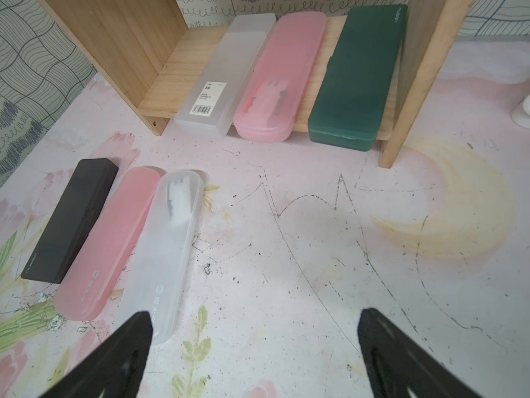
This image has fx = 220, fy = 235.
Operator: Which is farther from the gripper's fingertips, the pink case at <86, 286> or the black case at <84, 195>?
Robot: black case
Operator: which is closer to the gripper's fingertips, the yellowish stain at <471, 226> or the dark green case at <345, 119>? give the object's name.
Robot: dark green case
